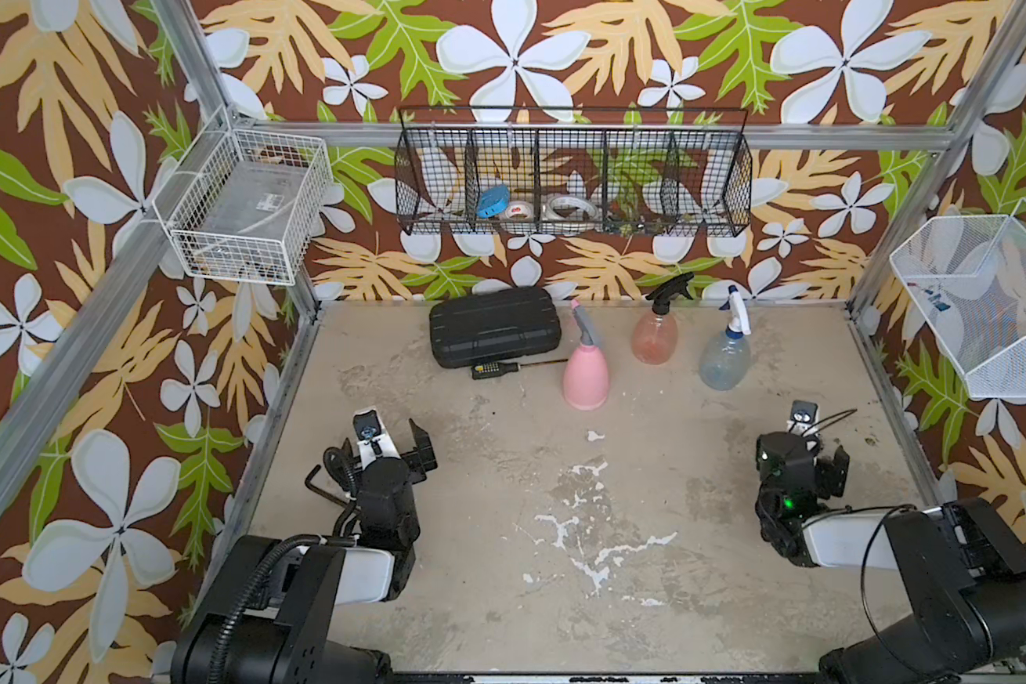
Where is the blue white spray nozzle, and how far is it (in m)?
(737, 307), 0.989 m
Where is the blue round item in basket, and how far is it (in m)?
(492, 201), 0.968 m
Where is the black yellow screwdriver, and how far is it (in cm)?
(479, 370), 109.2 cm
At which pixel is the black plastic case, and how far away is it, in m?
(489, 326), 1.118 m
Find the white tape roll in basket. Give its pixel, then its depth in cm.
(565, 207), 100.2 cm
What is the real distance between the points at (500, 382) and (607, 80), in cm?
55.2
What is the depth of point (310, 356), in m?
1.14
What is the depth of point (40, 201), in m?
0.61
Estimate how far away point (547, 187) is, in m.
1.02
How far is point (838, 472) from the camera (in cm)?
84.0
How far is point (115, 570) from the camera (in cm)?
71.3
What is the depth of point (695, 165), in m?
0.99
